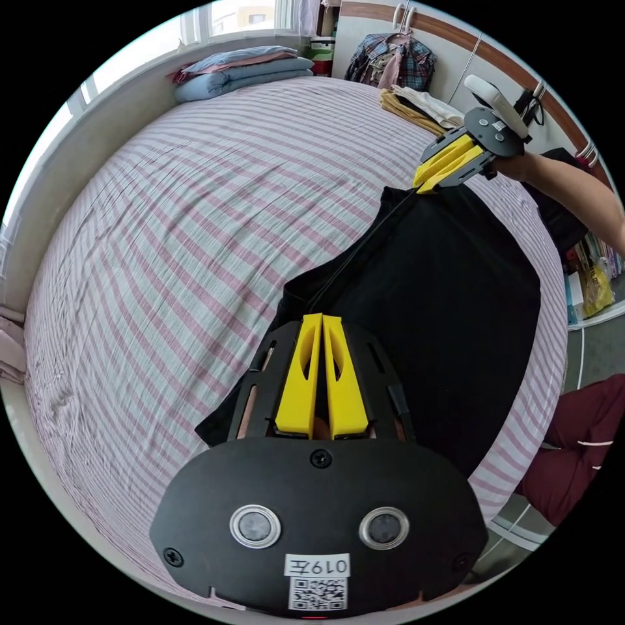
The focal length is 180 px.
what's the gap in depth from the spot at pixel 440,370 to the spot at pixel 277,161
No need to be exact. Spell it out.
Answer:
fifty-three millimetres
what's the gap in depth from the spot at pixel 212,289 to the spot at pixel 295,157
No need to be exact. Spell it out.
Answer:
forty-six millimetres
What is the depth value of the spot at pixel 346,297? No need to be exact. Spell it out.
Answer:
two hundred twelve millimetres
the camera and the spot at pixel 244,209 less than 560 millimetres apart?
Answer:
yes
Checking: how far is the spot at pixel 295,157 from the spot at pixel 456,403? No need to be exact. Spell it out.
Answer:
four hundred seventy-seven millimetres
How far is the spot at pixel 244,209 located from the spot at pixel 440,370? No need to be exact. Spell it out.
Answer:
three hundred fifty-two millimetres
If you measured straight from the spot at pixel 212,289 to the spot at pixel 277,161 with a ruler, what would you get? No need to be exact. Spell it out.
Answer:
two hundred fifty-six millimetres
